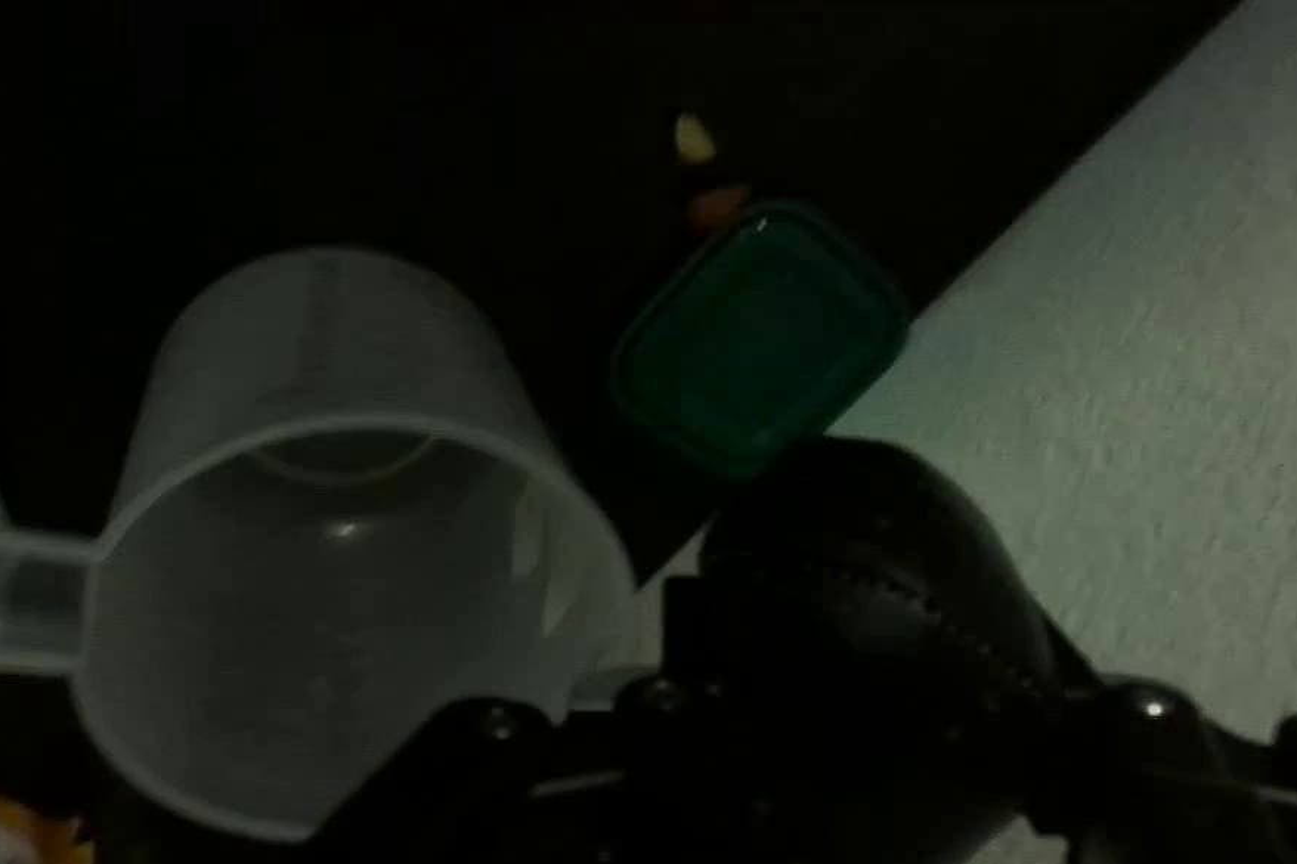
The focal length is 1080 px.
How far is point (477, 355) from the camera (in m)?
0.28
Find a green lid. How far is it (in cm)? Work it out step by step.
Position in the image: (760, 341)
Edges: (665, 437), (856, 246)
Apparent size = sqrt((856 - 665)^2 + (437 - 246)^2) = 270 px
Physical size: about 9.0 cm
Distance = focal length * physical size / apparent size = 1080 * 9.0 / 270 = 36.0 cm
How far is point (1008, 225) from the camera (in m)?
0.38
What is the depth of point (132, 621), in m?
0.27
